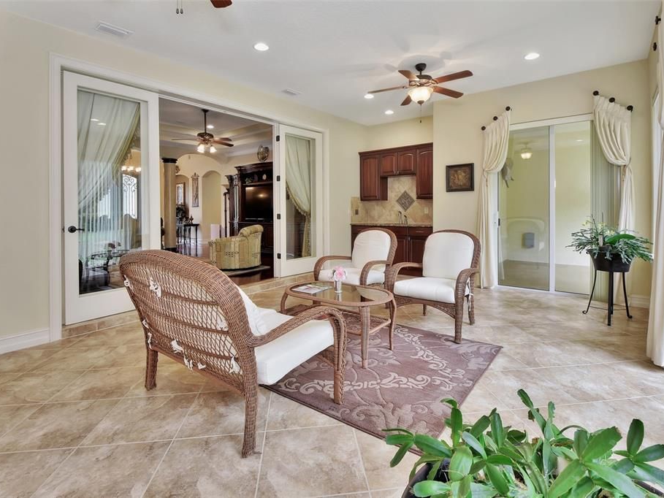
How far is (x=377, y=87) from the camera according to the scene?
5.24m

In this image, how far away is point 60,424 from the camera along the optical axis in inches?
77.6

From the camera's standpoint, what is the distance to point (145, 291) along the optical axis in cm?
198

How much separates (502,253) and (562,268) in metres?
0.81

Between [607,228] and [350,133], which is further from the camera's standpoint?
[350,133]

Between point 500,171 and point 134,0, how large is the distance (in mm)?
5040

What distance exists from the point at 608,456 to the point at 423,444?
334 millimetres

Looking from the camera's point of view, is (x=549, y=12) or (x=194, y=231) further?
(x=194, y=231)

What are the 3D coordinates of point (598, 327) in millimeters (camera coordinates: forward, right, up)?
(3567, 2737, -806)

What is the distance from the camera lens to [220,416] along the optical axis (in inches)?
80.5

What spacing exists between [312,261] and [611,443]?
589cm

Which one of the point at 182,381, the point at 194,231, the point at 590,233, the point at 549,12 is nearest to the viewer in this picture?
the point at 182,381

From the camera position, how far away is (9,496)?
146 centimetres

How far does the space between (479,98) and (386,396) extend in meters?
4.97

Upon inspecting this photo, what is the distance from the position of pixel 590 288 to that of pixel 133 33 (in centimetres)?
640

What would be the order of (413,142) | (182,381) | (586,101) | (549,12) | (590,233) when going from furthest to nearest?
(413,142) → (586,101) → (590,233) → (549,12) → (182,381)

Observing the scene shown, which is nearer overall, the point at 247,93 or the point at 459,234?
the point at 459,234

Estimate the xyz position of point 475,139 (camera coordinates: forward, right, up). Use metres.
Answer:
(5.52, 2.27, 1.73)

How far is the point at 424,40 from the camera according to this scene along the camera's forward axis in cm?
378

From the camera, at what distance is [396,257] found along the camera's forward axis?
273 inches

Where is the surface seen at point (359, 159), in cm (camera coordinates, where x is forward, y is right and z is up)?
(741, 58, 190)

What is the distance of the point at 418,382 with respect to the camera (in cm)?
242

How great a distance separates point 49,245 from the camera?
3306 mm
